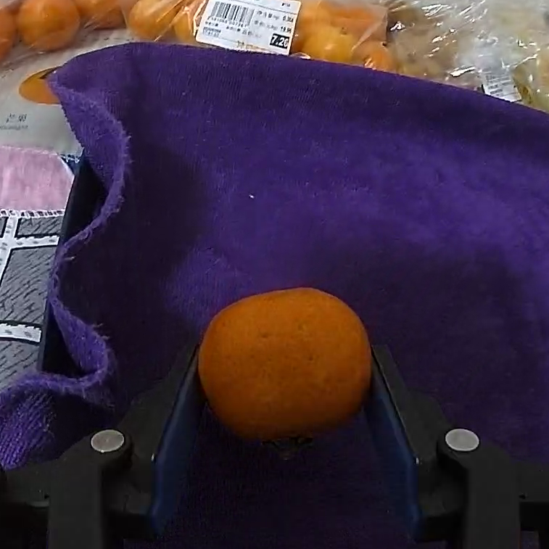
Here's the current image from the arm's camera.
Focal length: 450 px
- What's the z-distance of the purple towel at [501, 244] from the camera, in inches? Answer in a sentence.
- The purple towel at [501, 244] sits 7.7 in from the camera.
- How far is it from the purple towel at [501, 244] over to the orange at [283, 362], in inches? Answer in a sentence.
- The orange at [283, 362] lies at a distance from the purple towel at [501, 244] of about 5.9 in.
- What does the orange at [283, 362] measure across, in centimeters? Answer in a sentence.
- A gripper closing on the orange at [283, 362] needs an opening of about 3.9 cm.
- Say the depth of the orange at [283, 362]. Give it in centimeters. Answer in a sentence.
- From where the picture was taken, the orange at [283, 362] is about 9.1 cm away.
